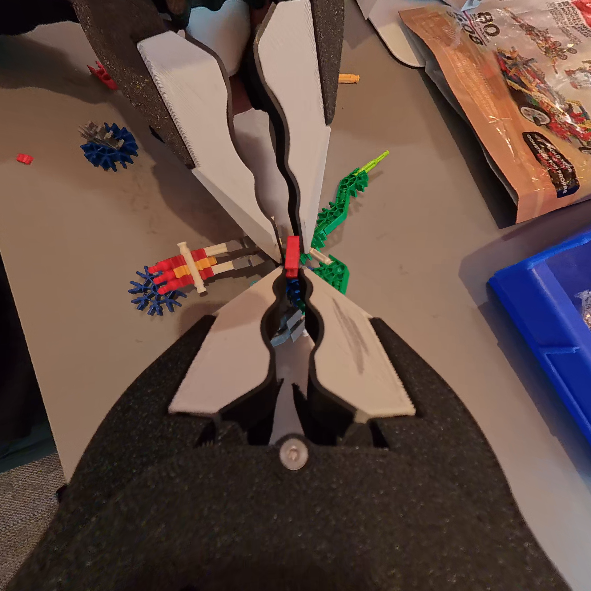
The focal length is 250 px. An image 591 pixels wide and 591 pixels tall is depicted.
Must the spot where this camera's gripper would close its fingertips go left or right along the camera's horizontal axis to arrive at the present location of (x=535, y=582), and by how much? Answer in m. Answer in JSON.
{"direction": "right", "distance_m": 0.037}

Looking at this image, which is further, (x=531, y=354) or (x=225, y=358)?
(x=531, y=354)

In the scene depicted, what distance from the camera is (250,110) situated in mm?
221

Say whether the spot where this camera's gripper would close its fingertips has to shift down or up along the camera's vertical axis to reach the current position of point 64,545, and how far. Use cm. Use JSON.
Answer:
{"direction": "down", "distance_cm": 5.8}

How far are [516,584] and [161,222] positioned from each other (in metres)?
0.230

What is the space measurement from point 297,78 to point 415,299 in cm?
17.1

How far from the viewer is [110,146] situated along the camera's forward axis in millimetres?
187

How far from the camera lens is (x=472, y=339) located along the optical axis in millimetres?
205

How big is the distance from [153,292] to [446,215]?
25.4 cm

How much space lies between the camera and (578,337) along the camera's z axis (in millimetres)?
157

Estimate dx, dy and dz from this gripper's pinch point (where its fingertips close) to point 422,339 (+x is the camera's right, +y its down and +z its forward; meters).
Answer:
(0.102, 0.051, 0.047)

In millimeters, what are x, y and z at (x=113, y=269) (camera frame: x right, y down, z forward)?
(-133, -19, 181)

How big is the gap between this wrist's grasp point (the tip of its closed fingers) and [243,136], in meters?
0.146

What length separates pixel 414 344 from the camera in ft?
0.650

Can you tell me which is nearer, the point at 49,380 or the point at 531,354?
the point at 49,380

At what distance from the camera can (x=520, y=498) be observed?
184 mm

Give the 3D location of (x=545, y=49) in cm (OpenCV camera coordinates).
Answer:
(28.0, -27.5, 27.8)

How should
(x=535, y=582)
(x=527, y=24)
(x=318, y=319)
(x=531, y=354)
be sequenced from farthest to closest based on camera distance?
(x=527, y=24), (x=531, y=354), (x=318, y=319), (x=535, y=582)

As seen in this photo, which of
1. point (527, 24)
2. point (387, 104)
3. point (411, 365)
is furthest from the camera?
point (527, 24)

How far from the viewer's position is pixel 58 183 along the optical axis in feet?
0.615

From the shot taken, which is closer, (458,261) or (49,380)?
(49,380)

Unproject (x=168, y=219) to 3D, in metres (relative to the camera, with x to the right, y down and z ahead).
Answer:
(-0.099, -0.059, 0.193)

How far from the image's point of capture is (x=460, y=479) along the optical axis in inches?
2.01

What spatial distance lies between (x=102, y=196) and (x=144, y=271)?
6.9 cm

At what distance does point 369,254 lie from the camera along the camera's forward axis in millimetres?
209

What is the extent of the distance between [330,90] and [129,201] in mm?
167

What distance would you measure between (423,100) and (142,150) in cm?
26.9
